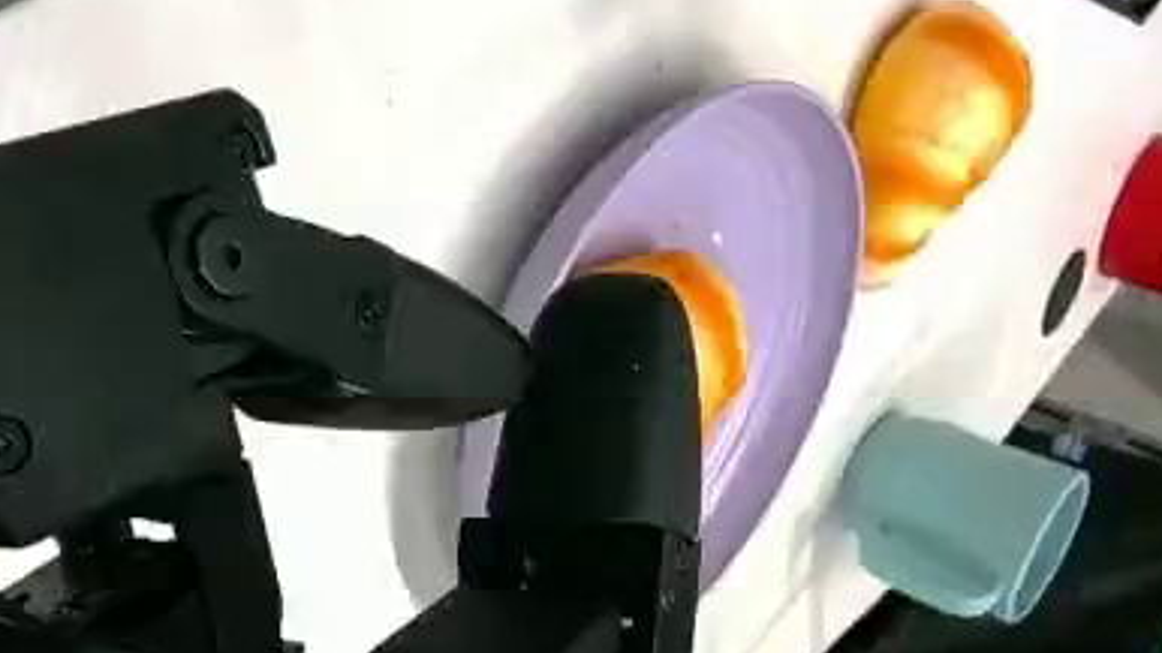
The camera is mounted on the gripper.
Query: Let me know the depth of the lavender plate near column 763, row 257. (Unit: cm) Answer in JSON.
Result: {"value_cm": 40.2}
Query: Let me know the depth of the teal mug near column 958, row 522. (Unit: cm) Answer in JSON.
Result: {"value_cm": 54.0}
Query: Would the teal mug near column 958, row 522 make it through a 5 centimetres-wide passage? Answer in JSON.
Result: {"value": false}
